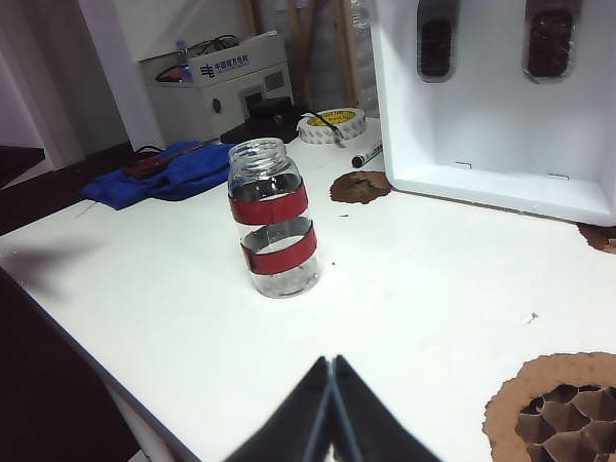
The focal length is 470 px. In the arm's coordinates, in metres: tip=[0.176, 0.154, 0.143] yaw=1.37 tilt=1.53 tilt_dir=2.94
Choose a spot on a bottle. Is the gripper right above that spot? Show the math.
Bottle: at (265, 184)
Where the gripper would land: below the image
Offset right in the image ≈ -0.050 m
Offset up in the image ≈ 0.264 m
Image right, in the arm's axes = (cos(yaw), sin(yaw)) = (cos(1.37), sin(1.37)) = (0.199, 0.980)
Image up, in the arm's axes = (-sin(yaw), cos(yaw)) = (-0.980, 0.199)
Move = offset right · image right + offset up · image up = -0.050 · (0.199, 0.980) + 0.264 · (-0.980, 0.199) = (-0.269, 0.004) m
New position = tip + move = (0.176, 0.154) + (-0.269, 0.004) = (-0.093, 0.158) m
Length of the move = √((-0.269)² + 0.004²) = 0.269 m
Lined up (within 0.02 m)? 0.269 ≥ 0.02, so no
